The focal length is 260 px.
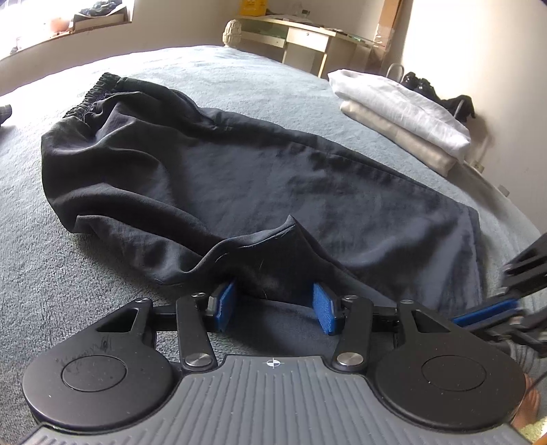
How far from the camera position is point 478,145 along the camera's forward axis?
991mm

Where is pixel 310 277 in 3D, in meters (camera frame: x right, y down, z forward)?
(0.020, 0.029, 0.143)

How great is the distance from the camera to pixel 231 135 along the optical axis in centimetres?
26.6

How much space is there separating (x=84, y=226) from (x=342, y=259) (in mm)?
191

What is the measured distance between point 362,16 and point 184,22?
106.6 centimetres

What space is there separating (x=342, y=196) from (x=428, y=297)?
0.420 feet

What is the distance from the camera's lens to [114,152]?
16.5 cm

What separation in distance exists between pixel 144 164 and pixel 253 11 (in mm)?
1576

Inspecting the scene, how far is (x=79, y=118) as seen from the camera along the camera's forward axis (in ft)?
0.63

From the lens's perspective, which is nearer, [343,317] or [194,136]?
[343,317]

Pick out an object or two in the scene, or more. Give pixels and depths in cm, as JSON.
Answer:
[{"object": "black bag", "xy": [463, 105], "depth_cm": 87.1}, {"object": "grey bed cover", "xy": [68, 274], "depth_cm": 12.9}, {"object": "pale desk", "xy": [308, 38], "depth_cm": 104.1}, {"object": "elastic waistband", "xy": [92, 96], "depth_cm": 21.1}]

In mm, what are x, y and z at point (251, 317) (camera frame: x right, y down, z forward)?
(-14, 52, 141)

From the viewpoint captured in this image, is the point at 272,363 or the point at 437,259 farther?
the point at 437,259

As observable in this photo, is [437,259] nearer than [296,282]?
No

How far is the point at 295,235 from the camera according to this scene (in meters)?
0.13

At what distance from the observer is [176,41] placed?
114.8 cm

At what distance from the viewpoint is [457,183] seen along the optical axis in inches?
14.01

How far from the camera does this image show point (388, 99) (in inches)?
14.03
